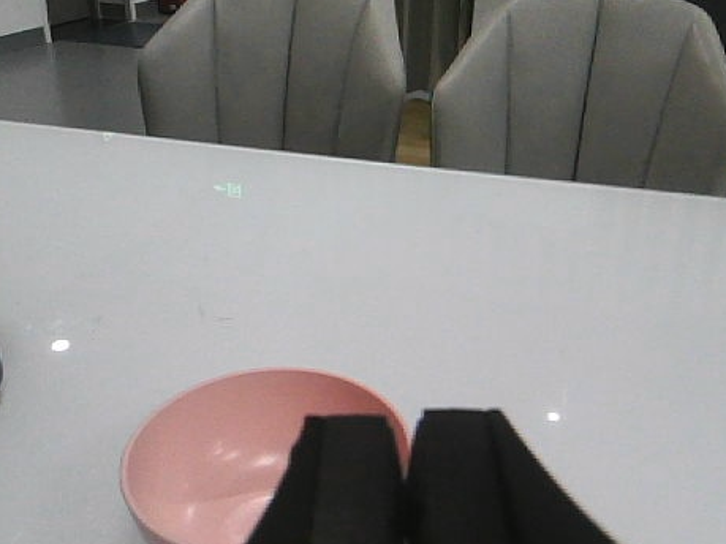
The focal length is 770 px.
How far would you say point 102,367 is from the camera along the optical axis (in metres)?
0.539

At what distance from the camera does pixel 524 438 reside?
0.466 m

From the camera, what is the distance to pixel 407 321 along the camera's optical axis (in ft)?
1.943

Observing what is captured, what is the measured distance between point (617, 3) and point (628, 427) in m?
0.952

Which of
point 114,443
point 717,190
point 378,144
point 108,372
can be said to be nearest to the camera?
point 114,443

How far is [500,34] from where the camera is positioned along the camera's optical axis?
1247mm

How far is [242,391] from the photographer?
0.434 meters

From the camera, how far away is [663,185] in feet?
3.996

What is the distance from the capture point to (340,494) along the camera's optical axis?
0.317 ft

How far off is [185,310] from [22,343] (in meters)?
0.114

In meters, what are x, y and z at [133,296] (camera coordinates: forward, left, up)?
(0.631, 0.183, -0.019)

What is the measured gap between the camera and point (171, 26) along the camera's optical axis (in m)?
1.347

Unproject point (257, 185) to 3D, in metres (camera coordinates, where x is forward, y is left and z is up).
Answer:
(0.859, 0.117, 0.095)

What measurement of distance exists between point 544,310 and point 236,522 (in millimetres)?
315

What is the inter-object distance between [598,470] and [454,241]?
0.321 metres

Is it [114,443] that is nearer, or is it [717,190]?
[114,443]

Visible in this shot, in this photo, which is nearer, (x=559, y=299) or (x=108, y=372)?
(x=108, y=372)

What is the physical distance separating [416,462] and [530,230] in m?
0.664

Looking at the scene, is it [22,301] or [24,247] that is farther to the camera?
[24,247]

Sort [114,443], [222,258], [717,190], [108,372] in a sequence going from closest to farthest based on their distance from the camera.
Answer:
[114,443] < [108,372] < [222,258] < [717,190]

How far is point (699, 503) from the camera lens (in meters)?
0.421

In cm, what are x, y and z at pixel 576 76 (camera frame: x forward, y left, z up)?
(126.2, -35.2, 32.2)

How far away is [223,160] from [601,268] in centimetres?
47.8
